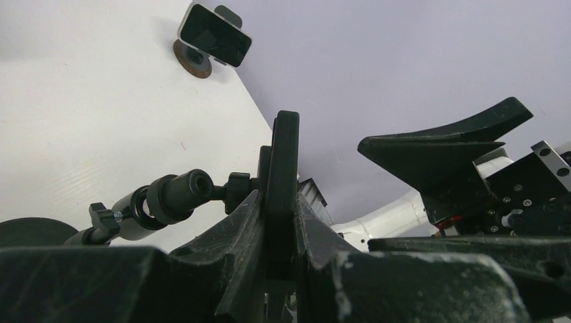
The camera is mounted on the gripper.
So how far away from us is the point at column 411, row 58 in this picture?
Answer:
63.8cm.
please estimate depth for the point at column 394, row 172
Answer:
24.3cm.
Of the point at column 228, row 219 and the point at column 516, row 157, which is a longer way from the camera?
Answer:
The point at column 516, row 157.
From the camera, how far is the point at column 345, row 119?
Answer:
73.5cm.
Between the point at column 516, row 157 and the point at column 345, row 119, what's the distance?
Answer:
38.8cm.
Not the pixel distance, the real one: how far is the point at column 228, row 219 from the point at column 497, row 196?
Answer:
20.9cm.
